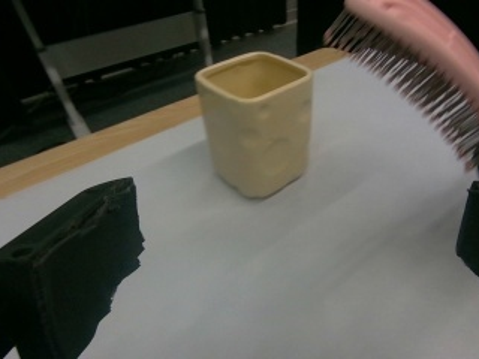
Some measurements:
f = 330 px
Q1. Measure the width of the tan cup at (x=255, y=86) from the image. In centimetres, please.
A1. The tan cup at (x=255, y=86): about 9.4 centimetres.

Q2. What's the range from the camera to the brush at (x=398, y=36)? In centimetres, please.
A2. Close to 14.5 centimetres.

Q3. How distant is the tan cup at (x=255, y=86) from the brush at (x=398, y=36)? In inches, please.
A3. Approximately 7.9 inches.

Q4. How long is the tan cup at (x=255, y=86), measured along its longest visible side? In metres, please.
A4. Maybe 0.139 metres.

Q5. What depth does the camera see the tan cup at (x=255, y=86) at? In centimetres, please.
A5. Maybe 33.0 centimetres.

